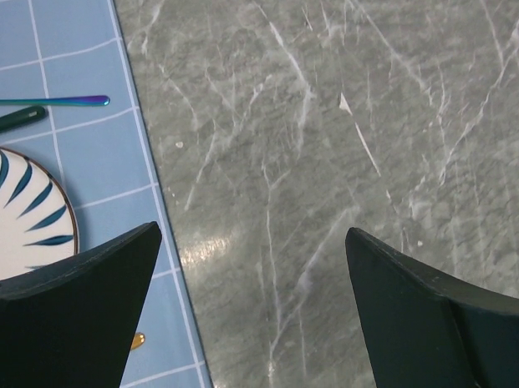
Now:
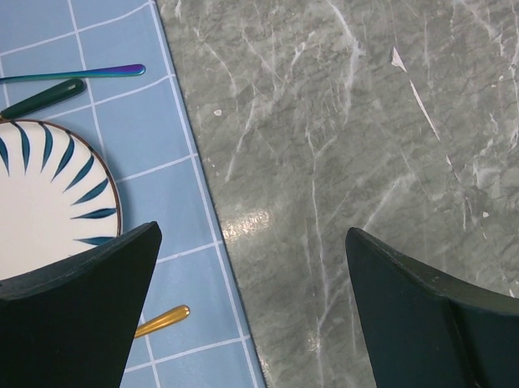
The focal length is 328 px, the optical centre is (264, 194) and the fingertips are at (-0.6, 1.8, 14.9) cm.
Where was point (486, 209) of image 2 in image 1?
[420, 238]
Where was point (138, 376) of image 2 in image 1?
out of view
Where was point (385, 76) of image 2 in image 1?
[334, 118]
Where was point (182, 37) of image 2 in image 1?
[147, 73]
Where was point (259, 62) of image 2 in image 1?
[220, 99]
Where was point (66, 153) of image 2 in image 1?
[22, 180]
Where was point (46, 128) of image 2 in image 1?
[2, 153]
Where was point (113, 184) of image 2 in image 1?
[71, 211]
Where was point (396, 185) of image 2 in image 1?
[343, 216]
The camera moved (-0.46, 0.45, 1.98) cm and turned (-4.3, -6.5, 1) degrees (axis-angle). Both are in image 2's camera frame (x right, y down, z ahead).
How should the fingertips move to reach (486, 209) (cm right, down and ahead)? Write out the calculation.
Same point in image 1: (420, 238)
Lens distortion: small, but the point shifts too little to triangulate reliably
Depth by eye ≈ 28.4 cm
Right of the camera ≈ 19.5 cm
Down from the camera ≈ 1.3 cm
From the fingertips = (right, down, depth) − fingertips = (19.5, 1.3, 28.4) − (-0.6, 1.8, 14.9) = (20.1, -0.5, 13.5) cm
If I closed now, would that point be between the fingertips? no
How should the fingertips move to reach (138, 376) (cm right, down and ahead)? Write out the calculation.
Same point in image 1: out of view, so can't triangulate
Depth by eye ≈ 27.7 cm
Right of the camera ≈ -10.8 cm
Down from the camera ≈ 15.7 cm
From the fingertips = (right, down, depth) − fingertips = (-10.8, 15.7, 27.7) − (-0.6, 1.8, 14.9) = (-10.2, 13.9, 12.8) cm
If I closed now, would that point be between the fingertips? no
